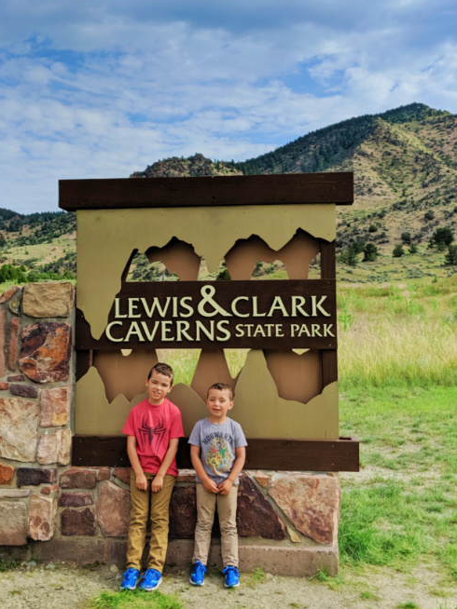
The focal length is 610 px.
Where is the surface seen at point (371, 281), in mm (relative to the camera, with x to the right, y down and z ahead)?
(7289, -1193, 31463)

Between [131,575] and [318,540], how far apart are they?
1.16 m

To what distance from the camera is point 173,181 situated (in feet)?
12.9

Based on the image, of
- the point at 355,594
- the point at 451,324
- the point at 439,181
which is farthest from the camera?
the point at 439,181

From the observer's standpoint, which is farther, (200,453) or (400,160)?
(400,160)

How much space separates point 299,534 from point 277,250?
1788 millimetres

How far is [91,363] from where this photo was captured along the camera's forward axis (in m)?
4.05

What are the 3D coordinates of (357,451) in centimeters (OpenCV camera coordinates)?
(79, 90, 385)

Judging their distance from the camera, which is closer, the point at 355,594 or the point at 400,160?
the point at 355,594

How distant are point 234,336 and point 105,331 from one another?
0.85 metres

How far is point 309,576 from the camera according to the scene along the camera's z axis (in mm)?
3870

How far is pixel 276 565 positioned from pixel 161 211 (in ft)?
7.67

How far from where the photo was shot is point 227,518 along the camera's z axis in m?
3.78

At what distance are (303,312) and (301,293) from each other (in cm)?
12

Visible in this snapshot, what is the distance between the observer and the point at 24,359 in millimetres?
3942

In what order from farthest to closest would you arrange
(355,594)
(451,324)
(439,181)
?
1. (439,181)
2. (451,324)
3. (355,594)

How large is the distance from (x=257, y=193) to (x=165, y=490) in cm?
196

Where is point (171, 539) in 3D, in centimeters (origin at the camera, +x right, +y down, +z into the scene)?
(-37, 150, 399)

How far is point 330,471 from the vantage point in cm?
392

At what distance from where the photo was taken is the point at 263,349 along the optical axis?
13.0 ft

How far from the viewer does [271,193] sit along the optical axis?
391 centimetres

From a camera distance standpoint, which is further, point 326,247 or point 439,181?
point 439,181

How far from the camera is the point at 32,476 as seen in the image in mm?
3955
